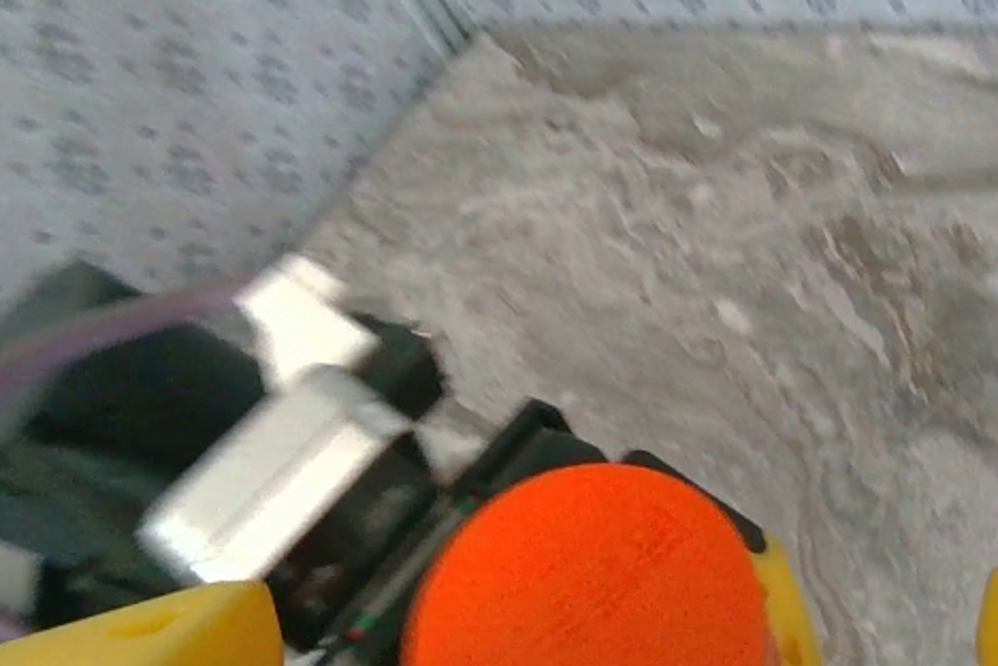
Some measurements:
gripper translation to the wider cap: Left 0.2 inches, down 0.5 inches, forward 0.3 inches.
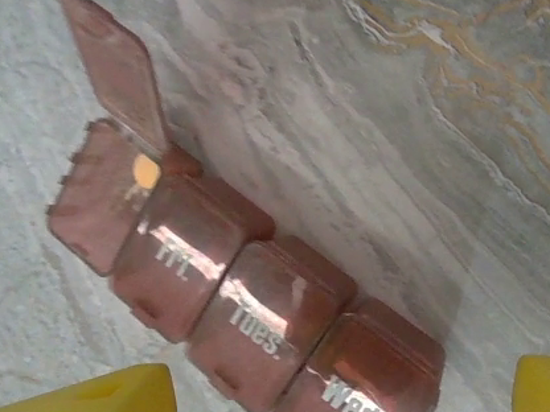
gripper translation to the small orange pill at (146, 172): Left 2.0 inches, up 0.7 inches, forward 2.2 inches.
